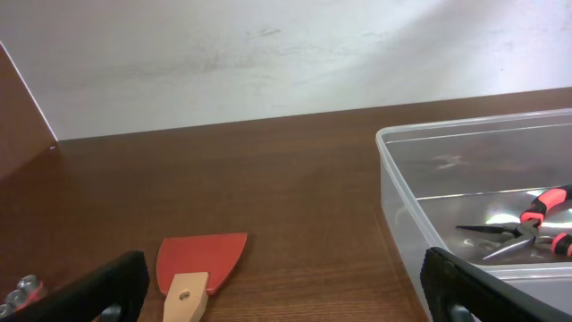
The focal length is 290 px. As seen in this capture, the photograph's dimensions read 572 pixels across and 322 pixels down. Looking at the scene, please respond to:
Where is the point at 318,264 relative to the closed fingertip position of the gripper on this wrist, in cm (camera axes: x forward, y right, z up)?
(19.9, 3.3, -7.0)

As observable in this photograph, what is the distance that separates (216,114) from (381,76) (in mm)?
347

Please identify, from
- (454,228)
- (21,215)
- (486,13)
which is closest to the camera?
(454,228)

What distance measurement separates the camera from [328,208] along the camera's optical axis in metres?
0.362

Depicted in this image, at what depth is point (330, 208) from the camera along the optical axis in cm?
36.2

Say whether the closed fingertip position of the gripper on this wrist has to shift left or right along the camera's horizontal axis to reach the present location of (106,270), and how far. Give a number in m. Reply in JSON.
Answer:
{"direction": "left", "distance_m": 0.047}

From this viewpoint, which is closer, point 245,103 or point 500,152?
point 500,152

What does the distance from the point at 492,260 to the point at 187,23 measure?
1.884 ft

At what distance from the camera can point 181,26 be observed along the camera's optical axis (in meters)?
0.532

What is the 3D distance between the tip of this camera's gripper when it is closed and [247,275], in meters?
0.215

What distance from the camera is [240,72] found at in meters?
0.573

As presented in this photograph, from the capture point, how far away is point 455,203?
1.127ft

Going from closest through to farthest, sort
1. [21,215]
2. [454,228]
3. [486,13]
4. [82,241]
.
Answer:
[454,228] < [82,241] < [21,215] < [486,13]

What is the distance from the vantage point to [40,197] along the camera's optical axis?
0.460 meters

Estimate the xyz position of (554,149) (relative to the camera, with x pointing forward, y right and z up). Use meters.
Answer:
(0.318, 0.297, 0.014)

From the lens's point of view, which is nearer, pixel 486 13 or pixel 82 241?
pixel 82 241

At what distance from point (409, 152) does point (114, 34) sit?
0.556m

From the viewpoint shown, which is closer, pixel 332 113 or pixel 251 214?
pixel 251 214

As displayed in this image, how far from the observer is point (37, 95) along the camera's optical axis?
0.595m

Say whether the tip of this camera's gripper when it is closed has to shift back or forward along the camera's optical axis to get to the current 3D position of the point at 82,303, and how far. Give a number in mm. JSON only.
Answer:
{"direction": "back", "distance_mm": 29}

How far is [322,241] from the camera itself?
1.047 ft

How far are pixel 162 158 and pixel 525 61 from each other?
0.723 meters

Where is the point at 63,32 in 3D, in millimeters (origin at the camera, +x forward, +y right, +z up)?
(538, -419, 242)

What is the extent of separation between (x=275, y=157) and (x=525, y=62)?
1.736 ft

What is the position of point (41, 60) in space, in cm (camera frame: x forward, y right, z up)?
(56.2, -48.0, 19.9)

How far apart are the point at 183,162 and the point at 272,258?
0.275 m

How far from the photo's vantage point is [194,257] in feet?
0.986
